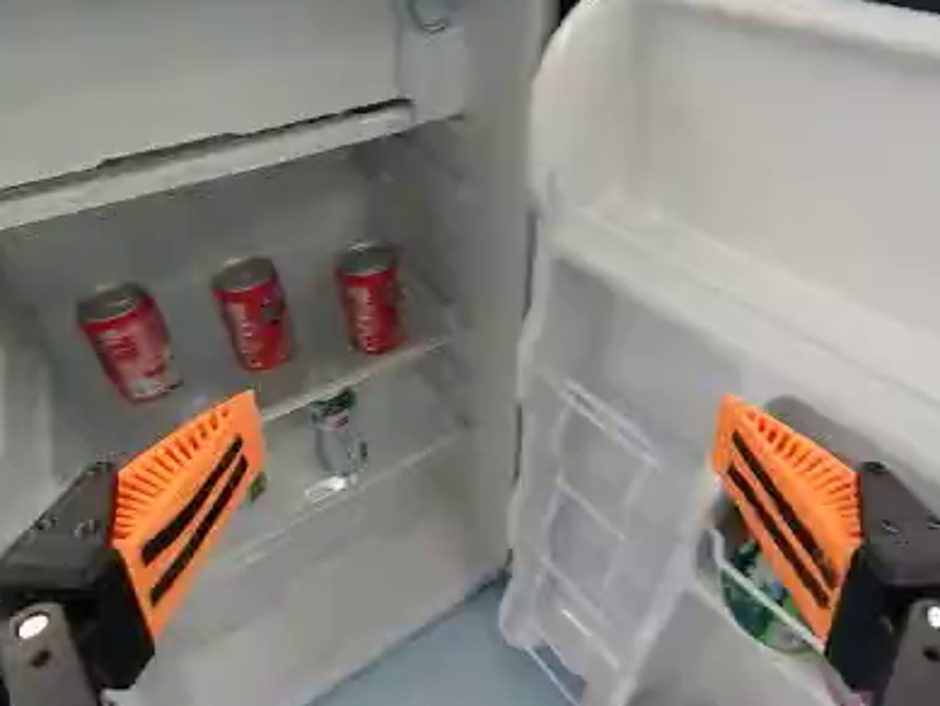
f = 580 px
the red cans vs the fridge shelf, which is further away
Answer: fridge shelf
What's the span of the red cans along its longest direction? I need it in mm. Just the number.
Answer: 111
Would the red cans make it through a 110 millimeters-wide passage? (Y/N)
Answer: Y.
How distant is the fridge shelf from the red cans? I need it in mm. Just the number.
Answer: 102
